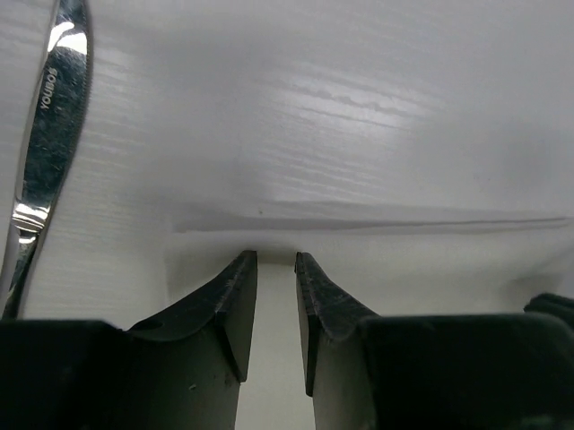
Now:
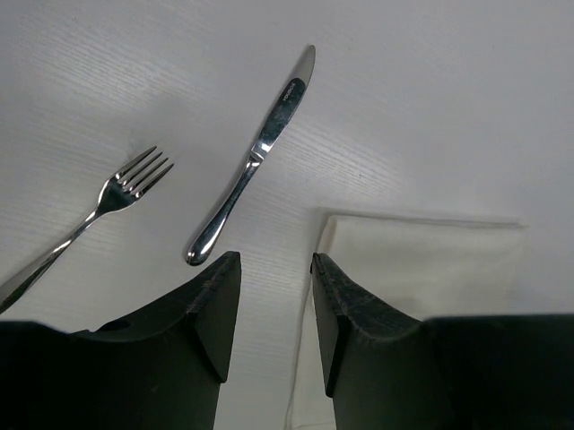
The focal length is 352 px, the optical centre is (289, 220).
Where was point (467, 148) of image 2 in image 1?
[474, 126]
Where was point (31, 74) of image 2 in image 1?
out of view
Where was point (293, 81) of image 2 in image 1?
[51, 65]
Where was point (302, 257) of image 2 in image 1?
hidden
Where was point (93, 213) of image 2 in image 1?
out of view
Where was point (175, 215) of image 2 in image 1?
out of view
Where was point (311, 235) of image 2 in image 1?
hidden
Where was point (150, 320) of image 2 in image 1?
on the gripper
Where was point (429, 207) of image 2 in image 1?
[408, 239]
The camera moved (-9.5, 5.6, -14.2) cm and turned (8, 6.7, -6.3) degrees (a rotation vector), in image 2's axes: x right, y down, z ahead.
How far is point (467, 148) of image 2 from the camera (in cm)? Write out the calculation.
Match in image 1: (474, 126)
Lens distortion: small
With the camera's turn undone = (474, 126) rotated by (-8, -6.7, 6.3) degrees = (427, 197)
Disparity in y = 197 - 148 = 49 px
Pixels from centre = 197 - 220 = -23 px
Depth = (focal length * move down - pixels from centre * move ahead) / disparity = (352 * 5.6 - (-23) * (-14.2)) / 49 = (1971.2 - 326.6) / 49 = 1644.6 / 49 = 33.6 cm
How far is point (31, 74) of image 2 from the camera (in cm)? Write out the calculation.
Match in image 1: out of view, so can't triangulate
Depth ≈ 21.0 cm
